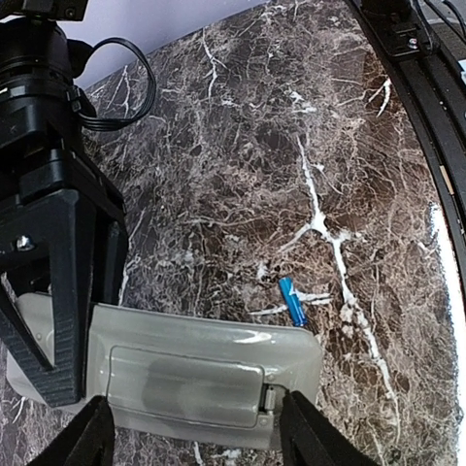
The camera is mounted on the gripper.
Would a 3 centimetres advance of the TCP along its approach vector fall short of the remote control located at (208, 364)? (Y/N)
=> N.
